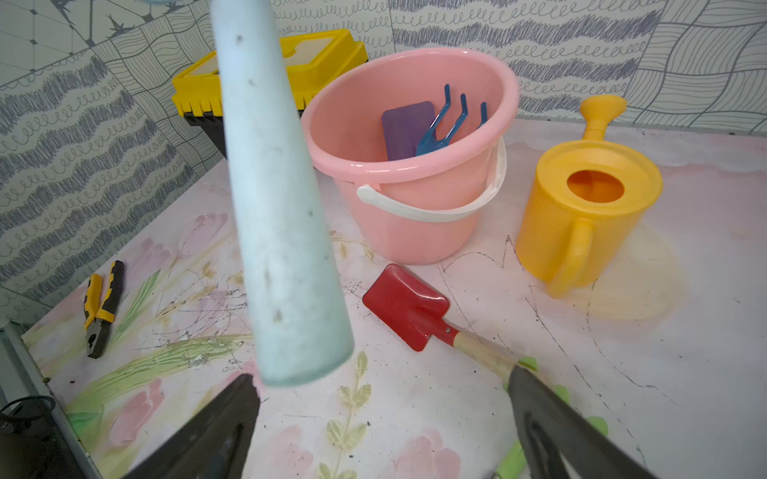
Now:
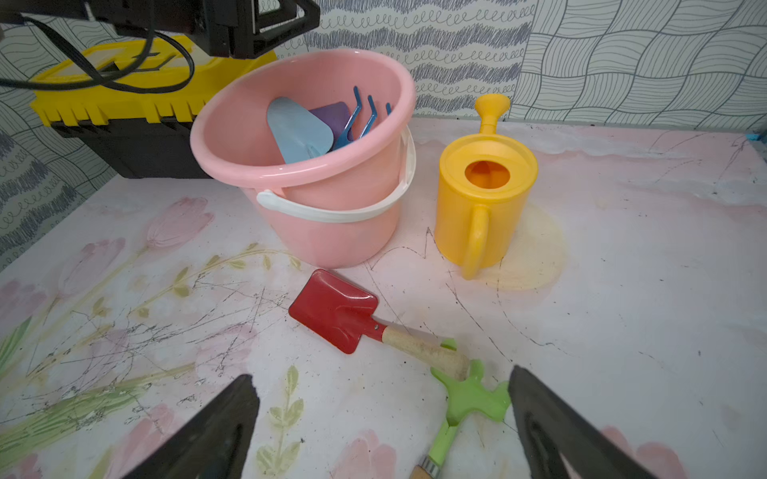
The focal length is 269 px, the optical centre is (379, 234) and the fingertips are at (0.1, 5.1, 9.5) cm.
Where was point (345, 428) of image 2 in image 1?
[409, 423]
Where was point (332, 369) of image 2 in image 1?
[400, 362]
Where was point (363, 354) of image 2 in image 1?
[431, 354]
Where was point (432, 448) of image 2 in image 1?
[501, 466]
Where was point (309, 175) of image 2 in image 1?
[406, 174]
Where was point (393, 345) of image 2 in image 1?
[465, 351]
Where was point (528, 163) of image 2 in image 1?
[650, 177]
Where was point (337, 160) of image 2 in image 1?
[433, 161]
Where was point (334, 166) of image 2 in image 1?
[430, 167]
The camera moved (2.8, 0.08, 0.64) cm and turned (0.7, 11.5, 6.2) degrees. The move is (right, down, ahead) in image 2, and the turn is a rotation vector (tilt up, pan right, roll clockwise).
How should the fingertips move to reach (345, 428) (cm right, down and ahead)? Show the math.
Match in image 1: (409, 423)
Lens distortion: small
Corrected for the turn = (409, 423) rotated by (-0.7, -11.5, -6.2) degrees = (375, 425)
Parallax in x = 375 - 345 = 30 px
Pixels from centre = 375 - 379 = -4 px
Depth = (focal length · move right - pixels from centre · move ahead) / parallax = (269 · 2.8 - (-4) · 0.64) / 30 = (753.2 - (-2.56)) / 30 = 755.76 / 30 = 25.2 cm
Right of the camera ≈ -3.2 cm
Down from the camera ≈ 17.0 cm
From the fingertips = (right, down, depth) - fingertips = (-3.2, 17.0, 25.2) - (0.1, 5.1, 9.5) = (-3.3, 11.9, 15.7) cm
Between the fingers? no
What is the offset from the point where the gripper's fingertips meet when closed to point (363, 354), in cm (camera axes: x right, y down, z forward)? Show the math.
Match in image 1: (431, 354)
Lens distortion: small
Corrected for the turn = (431, 354) rotated by (-0.7, -11.5, -6.2) degrees = (389, 352)
Parallax in x = 389 - 363 = 26 px
Pixels from centre = 389 - 379 = 10 px
Depth = (focal length · move right - pixels from centre · move ahead) / parallax = (269 · 2.8 - 10 · 0.64) / 26 = (753.2 - 6.4) / 26 = 746.8 / 26 = 28.7 cm
Right of the camera ≈ -1.7 cm
Down from the camera ≈ 12.0 cm
From the fingertips = (right, down, depth) - fingertips = (-1.7, 12.0, 28.7) - (0.1, 5.1, 9.5) = (-1.8, 6.9, 19.2) cm
Between the fingers? no
